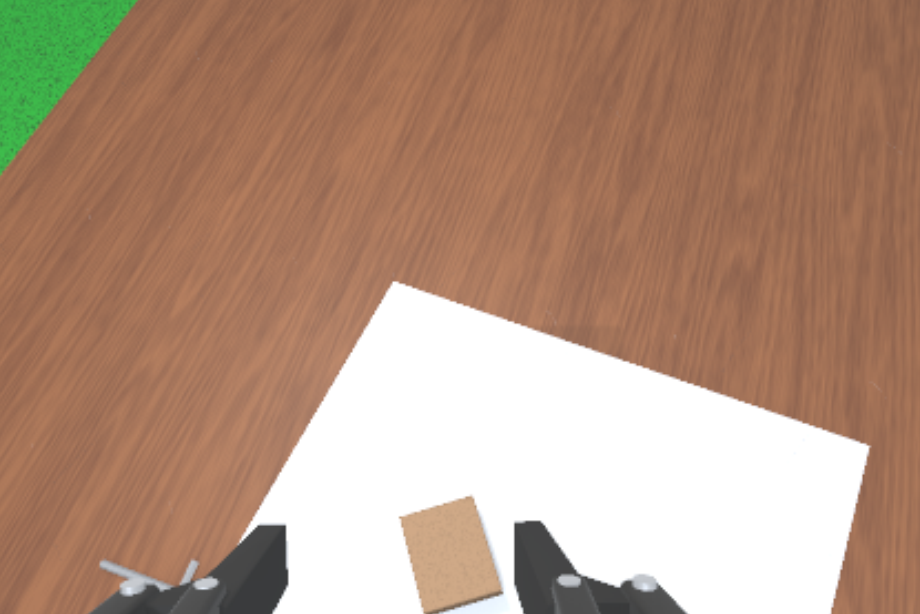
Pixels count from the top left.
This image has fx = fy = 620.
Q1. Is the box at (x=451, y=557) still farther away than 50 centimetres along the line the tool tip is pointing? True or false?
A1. False.

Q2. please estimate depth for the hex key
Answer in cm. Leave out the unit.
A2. 44.8

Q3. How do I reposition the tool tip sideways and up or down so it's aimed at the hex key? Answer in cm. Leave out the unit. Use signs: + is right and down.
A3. (-21.1, 11.8)

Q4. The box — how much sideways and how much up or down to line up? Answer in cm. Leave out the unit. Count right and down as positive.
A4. (2.1, 9.1)

